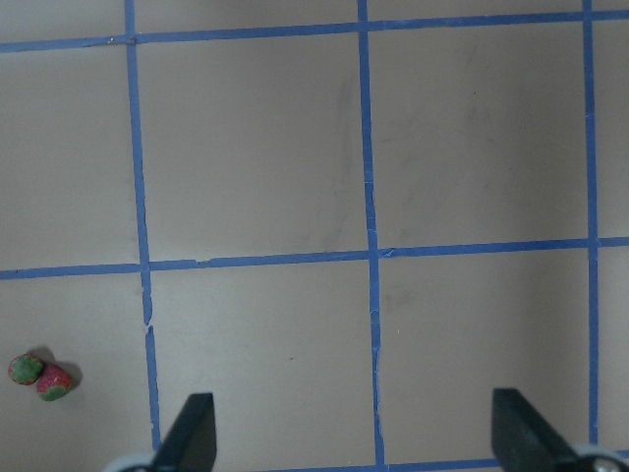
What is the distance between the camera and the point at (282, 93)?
0.475 m.
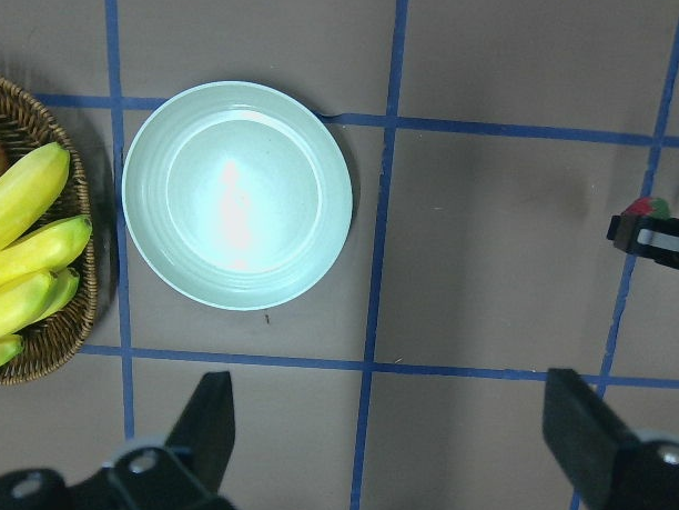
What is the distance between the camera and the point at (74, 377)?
0.521 m.
